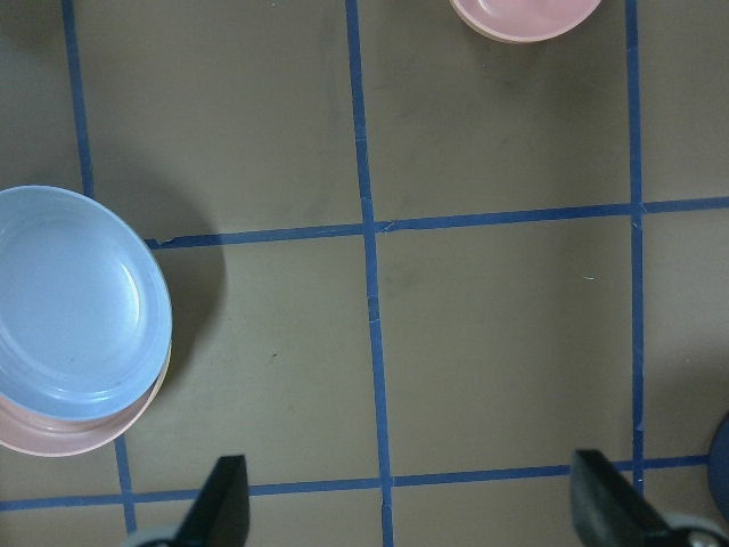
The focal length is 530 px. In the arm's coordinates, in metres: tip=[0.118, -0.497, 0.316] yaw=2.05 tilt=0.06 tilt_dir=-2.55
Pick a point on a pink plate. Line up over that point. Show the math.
Pink plate: pixel (515, 22)
Where the gripper would land: (384, 319)
Gap right in the image ≈ 0.116 m
Gap up in the image ≈ 0.251 m
Image right, in the arm's axes = (cos(yaw), sin(yaw)) = (cos(2.05), sin(2.05)) = (-0.461, 0.887)
Image up, in the arm's axes = (-sin(yaw), cos(yaw)) = (-0.887, -0.461)
Move = gap right × image right + gap up × image up = 0.116 × (-0.461, 0.887) + 0.251 × (-0.887, -0.461) = (-0.276, -0.013) m
New position = tip + move = (0.118, -0.497) + (-0.276, -0.013) = (-0.158, -0.510) m
Length of the move = √((-0.276)² + (-0.013)²) = 0.276 m
Already lined up (within 0.02 m)? 0.276 ≥ 0.02, so no
